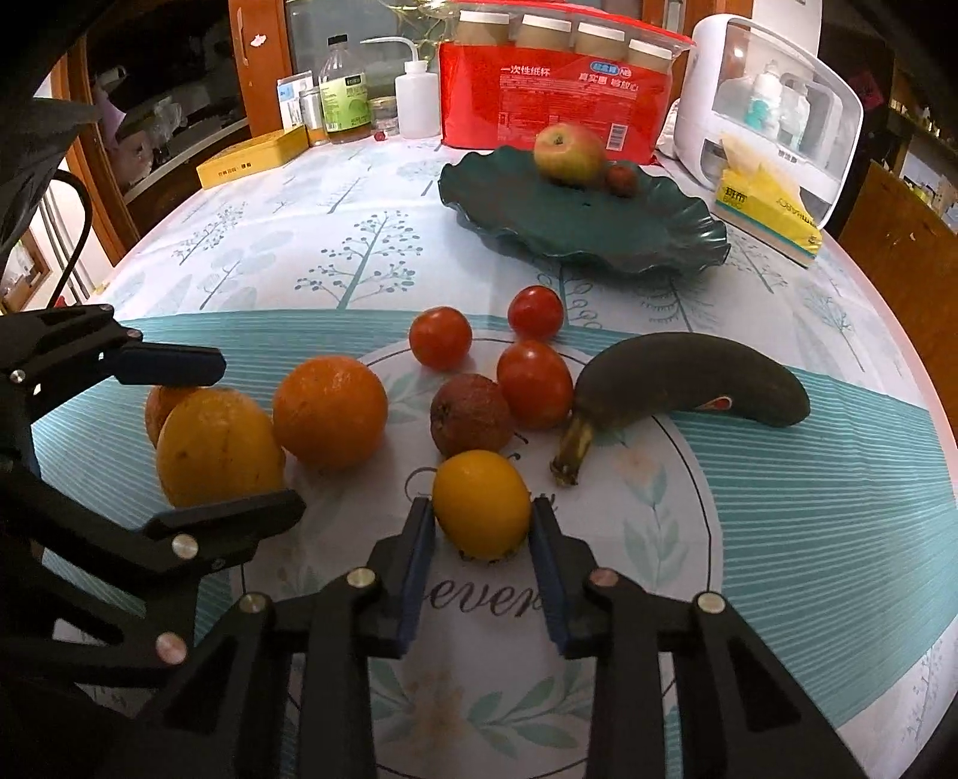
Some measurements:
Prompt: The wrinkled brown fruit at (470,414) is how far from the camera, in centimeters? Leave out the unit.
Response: 13

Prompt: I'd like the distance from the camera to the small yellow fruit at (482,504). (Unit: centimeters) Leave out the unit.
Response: 11

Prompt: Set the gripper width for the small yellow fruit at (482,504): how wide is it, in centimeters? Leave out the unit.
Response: 3

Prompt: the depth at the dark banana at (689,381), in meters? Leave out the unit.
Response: 0.14

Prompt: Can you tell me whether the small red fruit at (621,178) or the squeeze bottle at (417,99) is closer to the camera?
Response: small red fruit

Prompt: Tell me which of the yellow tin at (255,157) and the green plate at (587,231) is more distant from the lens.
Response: yellow tin

